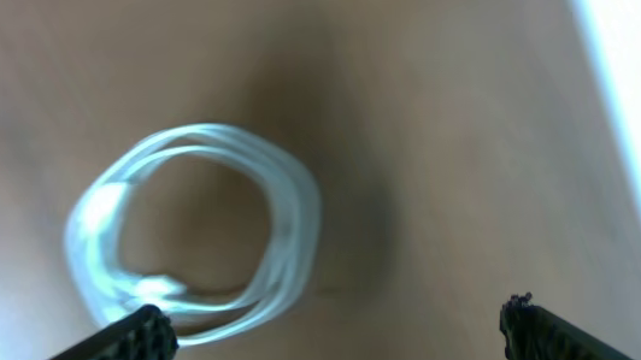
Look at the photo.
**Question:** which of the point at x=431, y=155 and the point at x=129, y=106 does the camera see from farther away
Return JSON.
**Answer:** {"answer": "point at x=431, y=155"}

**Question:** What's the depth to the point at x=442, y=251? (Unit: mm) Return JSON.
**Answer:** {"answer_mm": 284}

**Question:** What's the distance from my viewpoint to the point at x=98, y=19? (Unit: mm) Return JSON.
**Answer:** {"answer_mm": 198}

